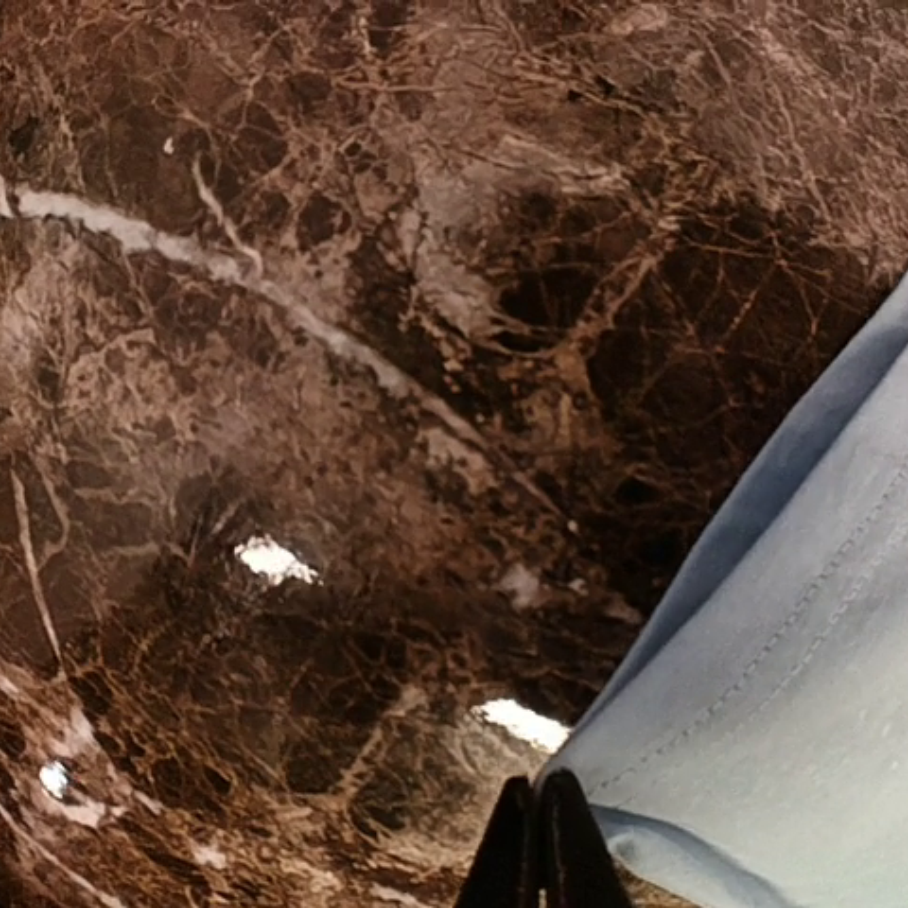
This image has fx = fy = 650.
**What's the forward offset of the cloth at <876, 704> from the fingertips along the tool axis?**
22 mm

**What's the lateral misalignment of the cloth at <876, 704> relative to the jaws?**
Right by 71 mm

